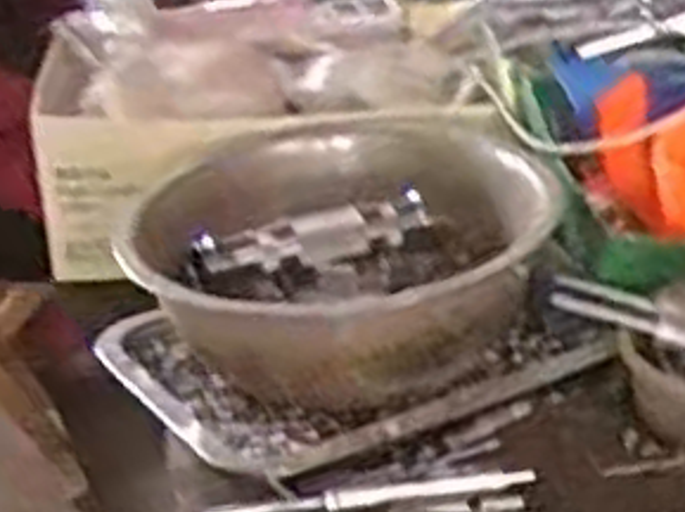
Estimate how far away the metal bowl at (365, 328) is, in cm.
77.4
